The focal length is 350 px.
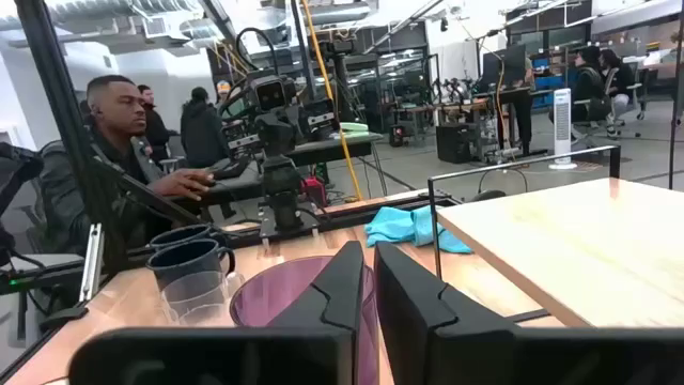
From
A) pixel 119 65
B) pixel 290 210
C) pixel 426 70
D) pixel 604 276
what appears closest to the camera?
pixel 604 276

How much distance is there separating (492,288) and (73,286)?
0.739 m

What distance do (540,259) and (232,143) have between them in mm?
435

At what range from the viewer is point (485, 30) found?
4.129 metres

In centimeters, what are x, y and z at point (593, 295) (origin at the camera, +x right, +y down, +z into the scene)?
(13.3, 5.3, 18.1)

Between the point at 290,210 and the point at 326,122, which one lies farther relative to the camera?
the point at 290,210

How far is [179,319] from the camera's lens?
471 millimetres

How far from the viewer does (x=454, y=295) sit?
0.070m

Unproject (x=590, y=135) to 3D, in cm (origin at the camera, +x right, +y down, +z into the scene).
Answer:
(281.5, -66.8, 387.0)

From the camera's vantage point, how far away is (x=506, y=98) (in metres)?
3.710

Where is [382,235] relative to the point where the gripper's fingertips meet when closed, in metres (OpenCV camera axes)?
(0.069, 0.059, 0.552)

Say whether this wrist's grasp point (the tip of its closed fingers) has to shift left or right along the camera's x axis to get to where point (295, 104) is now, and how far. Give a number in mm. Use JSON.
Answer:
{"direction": "left", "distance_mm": 83}

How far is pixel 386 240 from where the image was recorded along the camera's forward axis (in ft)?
2.141

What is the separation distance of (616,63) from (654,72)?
48.0 cm

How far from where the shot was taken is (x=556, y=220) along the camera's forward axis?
28.2 cm

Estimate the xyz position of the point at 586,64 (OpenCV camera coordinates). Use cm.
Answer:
(264.1, -139.4, 369.1)

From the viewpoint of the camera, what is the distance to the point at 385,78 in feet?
14.260

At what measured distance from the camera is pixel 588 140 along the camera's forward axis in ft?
12.453

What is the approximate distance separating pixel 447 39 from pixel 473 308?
4718 millimetres

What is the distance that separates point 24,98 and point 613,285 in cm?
420.4

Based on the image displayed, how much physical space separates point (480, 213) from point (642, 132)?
468.9 cm

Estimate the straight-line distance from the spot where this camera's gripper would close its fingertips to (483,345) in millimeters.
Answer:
63

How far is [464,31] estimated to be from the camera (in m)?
4.160

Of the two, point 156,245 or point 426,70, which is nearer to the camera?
point 156,245

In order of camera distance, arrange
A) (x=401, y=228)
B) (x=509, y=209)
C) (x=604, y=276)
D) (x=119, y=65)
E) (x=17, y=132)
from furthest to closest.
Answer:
1. (x=119, y=65)
2. (x=17, y=132)
3. (x=401, y=228)
4. (x=509, y=209)
5. (x=604, y=276)

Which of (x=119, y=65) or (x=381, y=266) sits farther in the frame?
(x=119, y=65)

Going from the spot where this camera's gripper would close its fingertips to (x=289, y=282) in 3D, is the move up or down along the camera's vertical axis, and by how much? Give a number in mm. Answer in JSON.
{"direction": "down", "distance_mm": 41}
